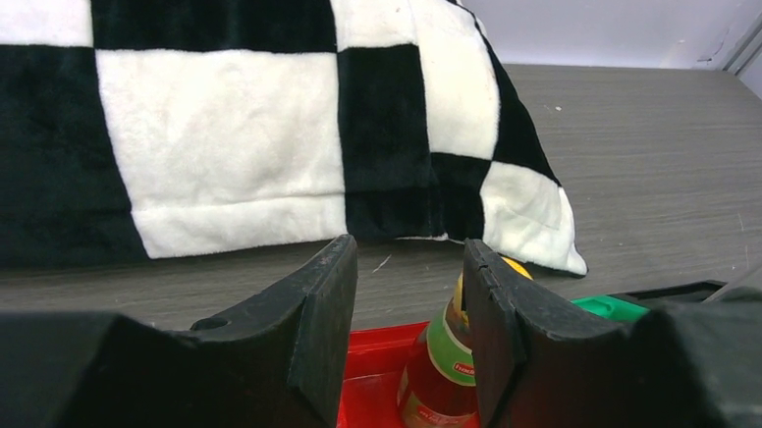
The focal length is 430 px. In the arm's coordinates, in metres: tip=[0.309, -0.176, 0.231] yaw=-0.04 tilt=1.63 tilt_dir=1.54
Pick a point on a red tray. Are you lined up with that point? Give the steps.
Red tray: pixel (377, 350)
Going straight down, the gripper lands at: (360, 423)
Gap right in the picture: about 0.006 m
Gap up in the picture: about 0.037 m
Picture right, in the arm's axes = (cos(yaw), sin(yaw)) = (cos(-0.04), sin(-0.04)) = (0.999, -0.040)
Picture up, in the arm's axes = (-sin(yaw), cos(yaw)) = (0.040, 0.999)
Move = gap right * picture right + gap up * picture up = 0.006 * (0.999, -0.040) + 0.037 * (0.040, 0.999) = (0.007, 0.037) m
New position = tip + move = (0.309, -0.176) + (0.007, 0.037) = (0.316, -0.139) m
Length of the move = sqrt(0.007^2 + 0.037^2) = 0.038 m
Lined up (within 0.02 m)? 0.038 >= 0.02, so no
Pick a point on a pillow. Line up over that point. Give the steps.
Pillow: pixel (255, 101)
Going straight down, the gripper lands at: (360, 423)
Gap right in the picture: about -0.095 m
Gap up in the picture: about 0.149 m
Picture right, in the arm's axes = (cos(yaw), sin(yaw)) = (cos(-0.04), sin(-0.04)) = (0.999, -0.040)
Picture up, in the arm's axes = (-sin(yaw), cos(yaw)) = (0.040, 0.999)
Move = gap right * picture right + gap up * picture up = -0.095 * (0.999, -0.040) + 0.149 * (0.040, 0.999) = (-0.089, 0.153) m
New position = tip + move = (0.309, -0.176) + (-0.089, 0.153) = (0.220, -0.023) m
Length of the move = sqrt((-0.089)^2 + 0.153^2) = 0.177 m
Lined up before the move (within 0.02 m)? 0.177 >= 0.02, so no
